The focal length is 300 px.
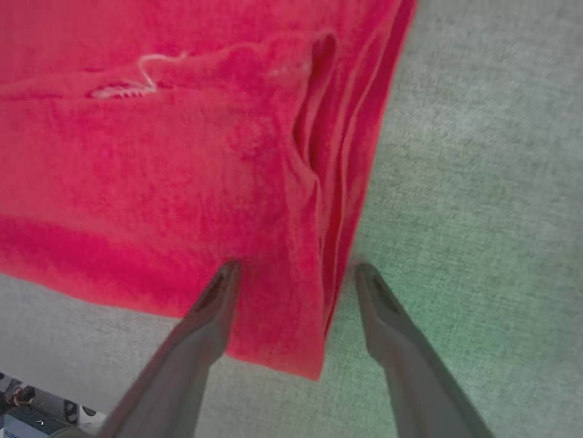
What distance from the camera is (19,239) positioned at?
0.394ft

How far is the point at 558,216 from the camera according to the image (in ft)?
0.284

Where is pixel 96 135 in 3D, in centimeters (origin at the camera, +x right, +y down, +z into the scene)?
(-6.8, -2.9, 10.3)

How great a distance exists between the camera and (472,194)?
8.9 cm

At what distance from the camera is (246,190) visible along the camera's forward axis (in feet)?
0.324

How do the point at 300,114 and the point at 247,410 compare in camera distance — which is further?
the point at 247,410

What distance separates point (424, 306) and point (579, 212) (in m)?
0.054

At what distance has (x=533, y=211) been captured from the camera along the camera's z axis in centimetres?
8.7

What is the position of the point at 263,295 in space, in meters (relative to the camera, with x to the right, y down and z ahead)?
(-0.010, 0.027, 0.106)

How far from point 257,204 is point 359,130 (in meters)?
0.040

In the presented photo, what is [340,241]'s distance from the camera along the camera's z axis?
0.325ft

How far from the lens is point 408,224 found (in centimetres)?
9.4

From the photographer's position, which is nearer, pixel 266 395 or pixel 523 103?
pixel 523 103

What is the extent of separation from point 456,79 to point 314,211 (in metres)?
0.056

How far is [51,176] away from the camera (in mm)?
109

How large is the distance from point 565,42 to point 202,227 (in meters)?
0.124

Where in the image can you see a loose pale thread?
(117,93)
